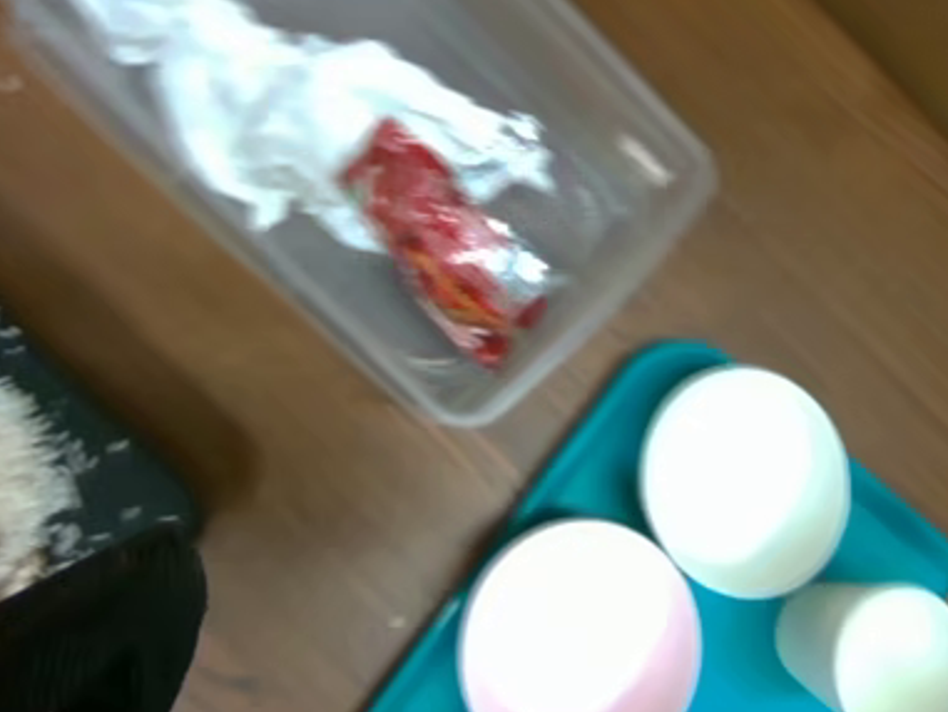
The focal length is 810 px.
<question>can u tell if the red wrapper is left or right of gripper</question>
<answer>left</answer>
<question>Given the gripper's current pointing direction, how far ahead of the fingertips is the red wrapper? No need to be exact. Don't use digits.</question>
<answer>thirty-two centimetres</answer>
